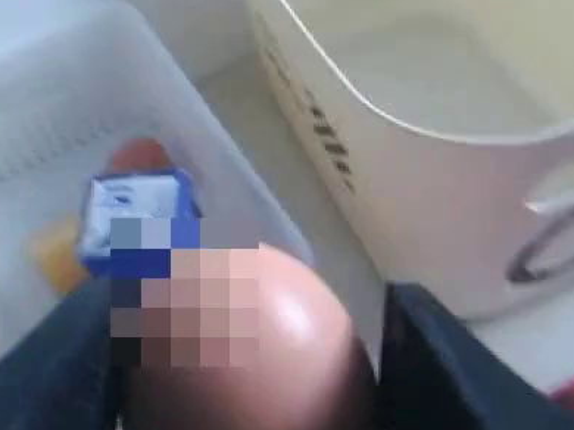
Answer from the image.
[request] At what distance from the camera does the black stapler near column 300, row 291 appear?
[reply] The camera can't see the black stapler from here.
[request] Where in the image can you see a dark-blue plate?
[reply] No dark-blue plate in view, so I can't say.
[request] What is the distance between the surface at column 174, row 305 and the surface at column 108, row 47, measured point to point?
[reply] 34.5 cm
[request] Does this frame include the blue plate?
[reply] No
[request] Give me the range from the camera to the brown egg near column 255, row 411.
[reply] 9.9 cm
